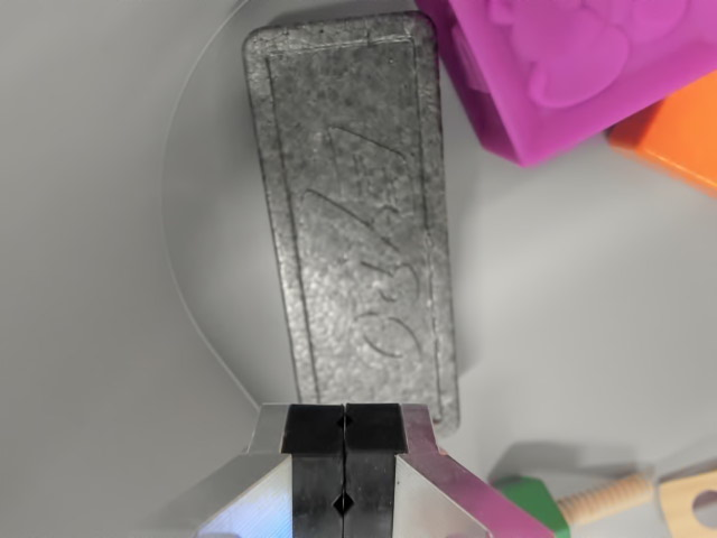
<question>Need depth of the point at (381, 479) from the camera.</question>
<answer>approx. 4.0in</answer>
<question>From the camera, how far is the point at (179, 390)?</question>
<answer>approx. 7.3in</answer>
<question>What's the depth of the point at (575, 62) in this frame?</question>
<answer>approx. 5.1in</answer>
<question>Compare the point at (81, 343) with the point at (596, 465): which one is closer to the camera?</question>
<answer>the point at (81, 343)</answer>
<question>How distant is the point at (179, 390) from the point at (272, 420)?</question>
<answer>approx. 3.4in</answer>
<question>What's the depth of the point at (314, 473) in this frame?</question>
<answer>approx. 4.0in</answer>
